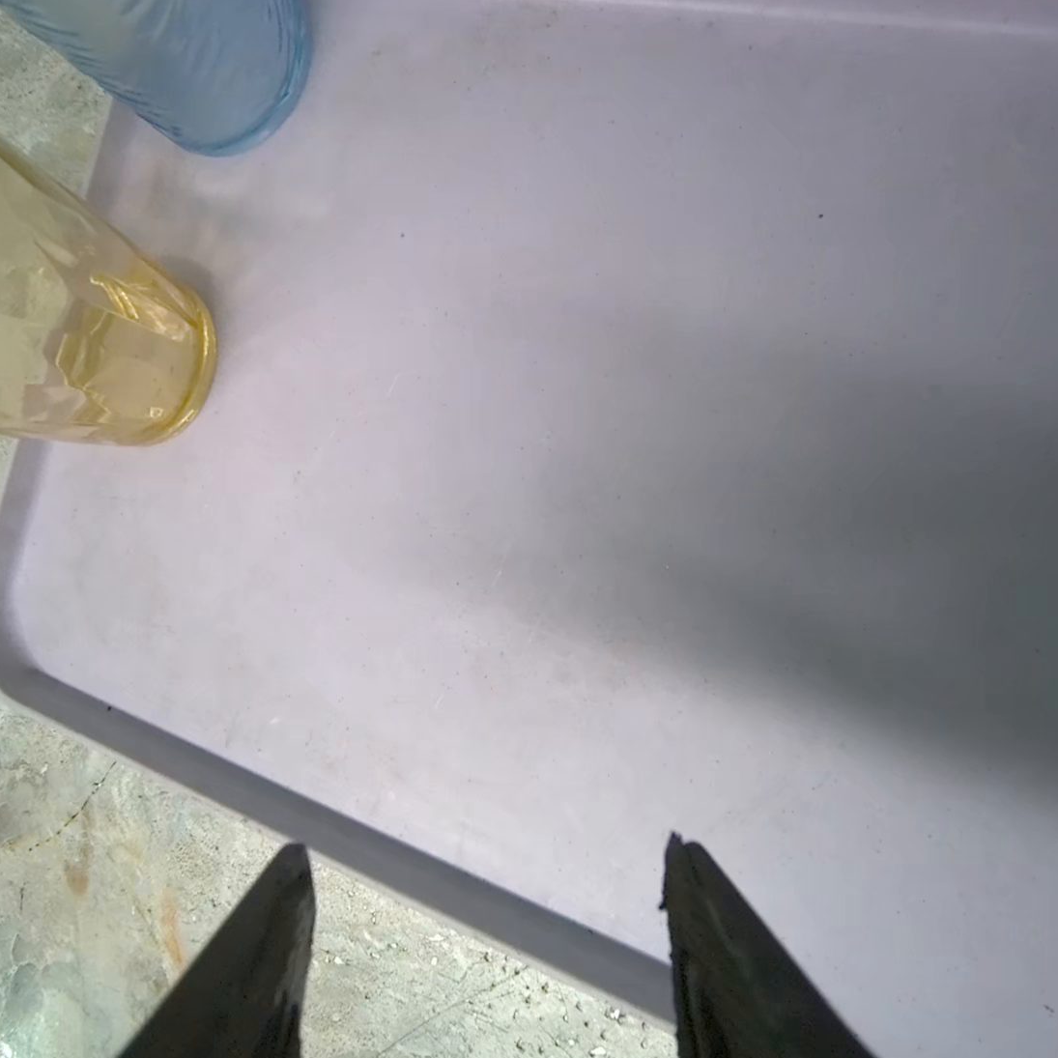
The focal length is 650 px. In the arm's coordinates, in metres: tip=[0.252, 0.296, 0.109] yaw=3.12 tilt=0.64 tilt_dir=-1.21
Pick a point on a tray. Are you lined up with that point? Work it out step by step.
Tray: pixel (772, 473)
Spot straight below the gripper: (567, 733)
Offset right in the picture ≈ 0.059 m
Offset up in the picture ≈ 0.068 m
Picture right, in the arm's axes = (cos(yaw), sin(yaw)) = (cos(3.12), sin(3.12)) = (-1.000, 0.022)
Picture up, in the arm's axes = (-sin(yaw), cos(yaw)) = (-0.022, -1.000)
Move = offset right × picture right + offset up × picture up = 0.059 × (-1.000, 0.022) + 0.068 × (-0.022, -1.000) = (-0.060, -0.067) m
Goal = tip + move = (0.252, 0.296) + (-0.060, -0.067) = (0.192, 0.229) m
Distance to move = √((-0.060)² + (-0.067)²) = 0.090 m
Lined up (within 0.02 m)? 0.090 ≥ 0.02, so no
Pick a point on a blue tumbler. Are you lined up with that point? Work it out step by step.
Blue tumbler: pixel (173, 18)
Spot straight below the gripper: (567, 733)
Offset right in the picture ≈ -0.098 m
Offset up in the picture ≈ 0.186 m
Picture right, in the arm's axes = (cos(yaw), sin(yaw)) = (cos(3.12), sin(3.12)) = (-1.000, 0.022)
Picture up, in the arm's axes = (-sin(yaw), cos(yaw)) = (-0.022, -1.000)
Move = offset right × picture right + offset up × picture up = -0.098 × (-1.000, 0.022) + 0.186 × (-0.022, -1.000) = (0.094, -0.188) m
Goal = tip + move = (0.252, 0.296) + (0.094, -0.188) = (0.346, 0.108) m
Distance to move = √(0.094² + (-0.188)²) = 0.210 m
Lined up (within 0.02 m)? 0.210 ≥ 0.02, so no
